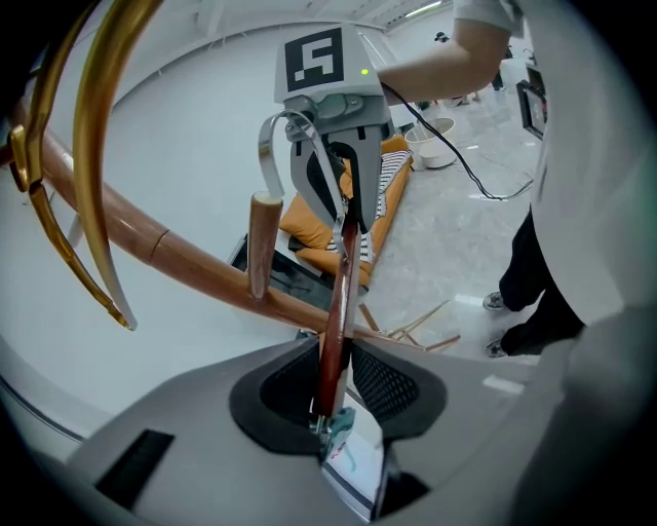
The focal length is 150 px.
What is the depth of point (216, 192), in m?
1.012
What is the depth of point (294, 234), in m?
1.396
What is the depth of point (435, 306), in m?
0.964
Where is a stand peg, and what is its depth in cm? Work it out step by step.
Pixel: (265, 240)
Edge pixels: (247, 244), (274, 247)
Apparent size = √((274 − 247)² + (247 − 244)²) = 27 px
Actual size ≈ 1.6 cm
Distance = focal length × actual size ÷ apparent size = 150 × 1.6 ÷ 27 = 8.9 cm
